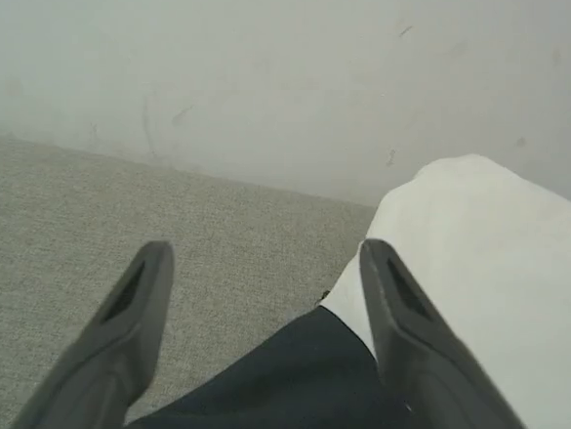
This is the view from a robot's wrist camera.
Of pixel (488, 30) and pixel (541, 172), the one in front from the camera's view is pixel (488, 30).
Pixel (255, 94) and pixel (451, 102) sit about 19.6 centimeters from each other.
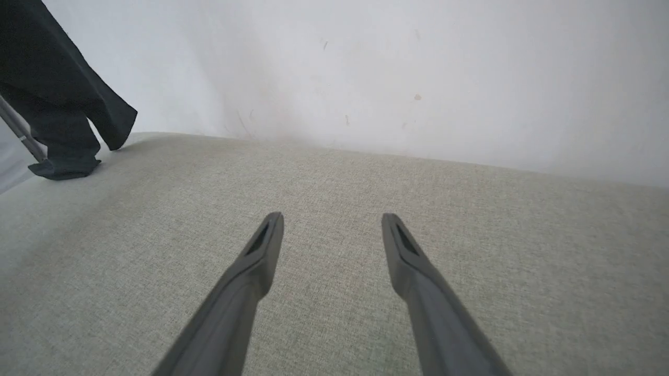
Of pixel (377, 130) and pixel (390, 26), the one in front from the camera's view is pixel (390, 26).
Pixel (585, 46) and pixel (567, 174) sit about 18.7 centimeters from each other.
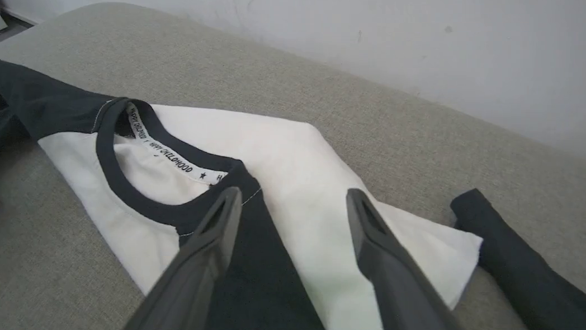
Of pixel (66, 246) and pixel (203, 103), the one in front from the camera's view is pixel (66, 246).
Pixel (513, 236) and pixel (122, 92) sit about 38.7 centimeters from each other.
